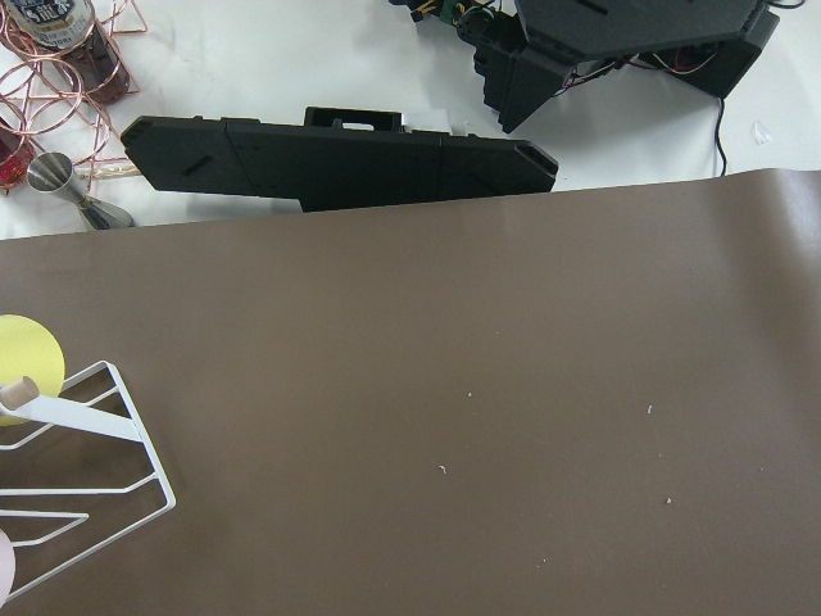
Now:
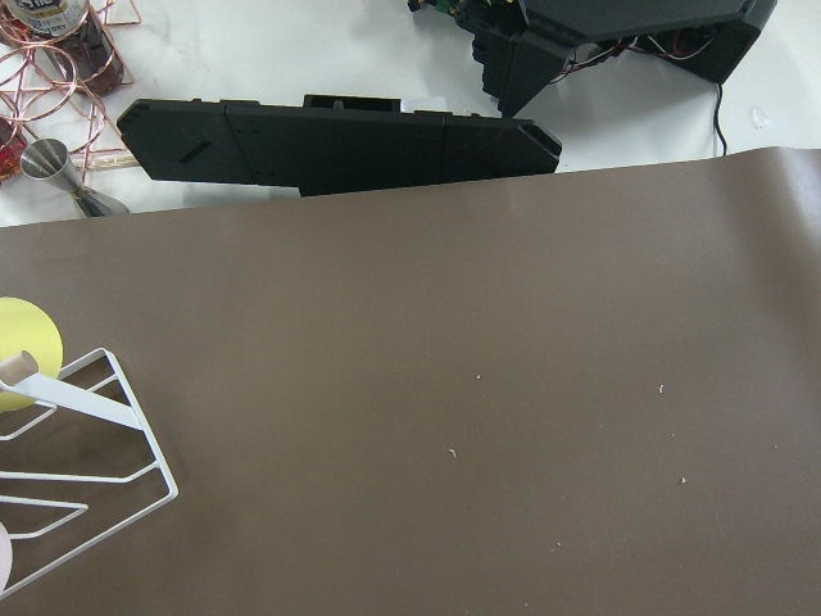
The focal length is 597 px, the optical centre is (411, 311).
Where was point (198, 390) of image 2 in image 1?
[196, 403]
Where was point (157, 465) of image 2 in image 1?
[155, 476]
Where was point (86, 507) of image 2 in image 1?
[87, 516]
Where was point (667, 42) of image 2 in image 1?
[669, 58]
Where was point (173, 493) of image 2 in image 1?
[171, 503]
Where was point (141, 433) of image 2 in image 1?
[141, 444]
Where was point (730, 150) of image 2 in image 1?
[729, 168]
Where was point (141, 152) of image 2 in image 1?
[144, 164]
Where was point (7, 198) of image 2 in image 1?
[14, 205]
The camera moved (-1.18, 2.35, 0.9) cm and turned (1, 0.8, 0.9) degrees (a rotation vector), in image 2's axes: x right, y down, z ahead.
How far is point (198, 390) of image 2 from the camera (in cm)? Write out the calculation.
Match in image 1: (196, 403)
Lens distortion: small
With the camera's turn undone = (196, 403) rotated by (-1, -0.8, -0.9) degrees = (187, 418)
Shift in y = 418 - 390 = 28 px
Pixels from centre = 418 - 311 = 107 px
Depth = (focal length * move down - pixels from centre * move ahead) / shift = (597 * 2.35 - 107 * 0.9) / 28 = (1402.95 - 96.3) / 28 = 1306.65 / 28 = 46.7 cm
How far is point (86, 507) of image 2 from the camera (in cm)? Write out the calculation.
Match in image 1: (87, 516)
Lens distortion: small
With the camera's turn undone = (87, 516) rotated by (-1, -0.8, -0.9) degrees = (77, 535)
Shift in y = 535 - 507 = 28 px
Pixels from centre = 535 - 311 = 224 px
Depth = (focal length * move down - pixels from centre * move ahead) / shift = (597 * 2.35 - 224 * 0.9) / 28 = (1402.95 - 201.6) / 28 = 1201.35 / 28 = 42.9 cm
